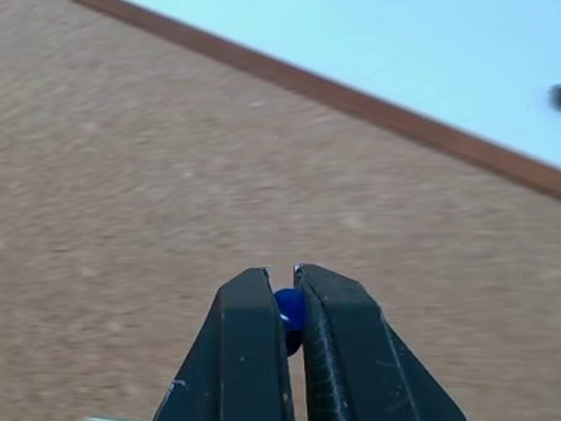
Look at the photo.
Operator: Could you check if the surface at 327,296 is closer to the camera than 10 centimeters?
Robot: yep
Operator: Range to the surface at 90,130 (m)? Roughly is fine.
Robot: It's about 0.25 meters away.
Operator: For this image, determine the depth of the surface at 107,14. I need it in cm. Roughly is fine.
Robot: Roughly 33 centimeters from the viewpoint.
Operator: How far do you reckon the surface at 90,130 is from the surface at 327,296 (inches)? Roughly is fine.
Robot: approx 7 inches
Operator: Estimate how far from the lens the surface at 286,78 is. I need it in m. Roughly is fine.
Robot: Maybe 0.29 meters.
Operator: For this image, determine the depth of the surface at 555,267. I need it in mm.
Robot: Somewhere near 213 millimeters.
